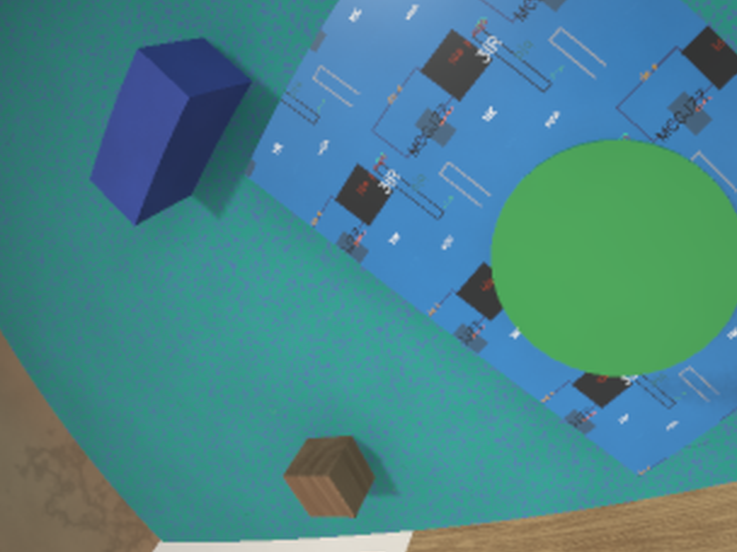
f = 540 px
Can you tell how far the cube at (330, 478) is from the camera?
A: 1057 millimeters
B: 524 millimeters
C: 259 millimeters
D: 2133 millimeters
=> C
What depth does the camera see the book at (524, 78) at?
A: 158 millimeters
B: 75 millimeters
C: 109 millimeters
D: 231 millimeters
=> A
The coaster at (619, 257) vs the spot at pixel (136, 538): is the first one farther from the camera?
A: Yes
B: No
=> B
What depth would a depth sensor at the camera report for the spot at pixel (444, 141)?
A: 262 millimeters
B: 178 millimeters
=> B
